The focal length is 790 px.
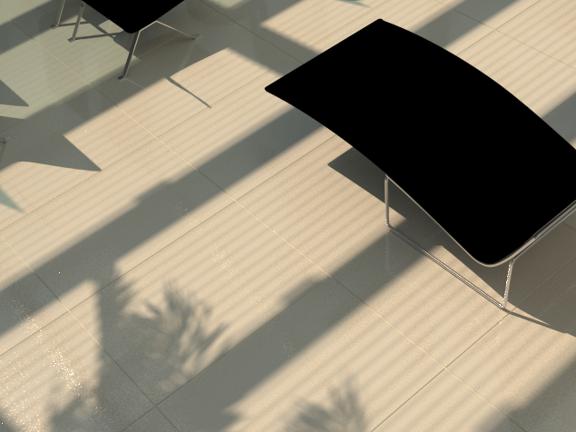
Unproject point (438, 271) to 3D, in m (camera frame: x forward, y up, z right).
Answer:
(4.11, -0.29, 0.79)

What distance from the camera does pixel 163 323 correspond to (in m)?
4.08

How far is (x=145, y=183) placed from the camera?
15.9 ft

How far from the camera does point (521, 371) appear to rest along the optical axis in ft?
11.9

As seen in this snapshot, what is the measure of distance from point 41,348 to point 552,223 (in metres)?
2.58

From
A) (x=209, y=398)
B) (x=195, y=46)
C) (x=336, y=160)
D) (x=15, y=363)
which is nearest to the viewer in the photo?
(x=209, y=398)

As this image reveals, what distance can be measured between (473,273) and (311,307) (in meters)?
0.86

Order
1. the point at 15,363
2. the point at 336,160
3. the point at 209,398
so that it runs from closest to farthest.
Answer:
1. the point at 209,398
2. the point at 15,363
3. the point at 336,160

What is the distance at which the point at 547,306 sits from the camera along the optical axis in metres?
3.87

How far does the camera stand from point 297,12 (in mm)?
5969

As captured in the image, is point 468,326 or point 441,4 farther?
point 441,4

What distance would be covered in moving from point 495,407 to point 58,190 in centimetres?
290

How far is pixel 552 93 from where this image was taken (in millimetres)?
5012

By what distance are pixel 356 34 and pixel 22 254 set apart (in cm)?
234

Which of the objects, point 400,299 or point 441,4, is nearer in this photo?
point 400,299

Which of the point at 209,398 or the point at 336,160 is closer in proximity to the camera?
the point at 209,398

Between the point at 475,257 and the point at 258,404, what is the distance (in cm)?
127

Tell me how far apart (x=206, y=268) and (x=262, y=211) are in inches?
19.7

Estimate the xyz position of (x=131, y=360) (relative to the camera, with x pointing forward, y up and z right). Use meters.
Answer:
(3.94, -0.73, -0.79)

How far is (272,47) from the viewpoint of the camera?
5692 millimetres

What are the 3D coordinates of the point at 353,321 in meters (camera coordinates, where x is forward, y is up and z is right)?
(3.94, -0.53, 0.33)

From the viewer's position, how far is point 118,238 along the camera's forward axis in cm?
455

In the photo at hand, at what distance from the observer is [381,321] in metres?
3.92
